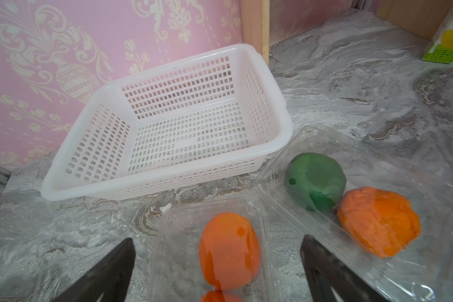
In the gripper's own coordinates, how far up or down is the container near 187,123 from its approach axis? Down by 1.7in
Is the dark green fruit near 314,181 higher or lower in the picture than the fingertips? Higher
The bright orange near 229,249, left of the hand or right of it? Right
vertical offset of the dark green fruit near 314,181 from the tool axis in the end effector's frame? Down by 1.6in
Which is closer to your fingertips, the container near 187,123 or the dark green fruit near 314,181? The dark green fruit
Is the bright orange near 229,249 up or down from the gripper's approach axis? Down
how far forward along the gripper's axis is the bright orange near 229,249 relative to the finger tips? Approximately 1.9in
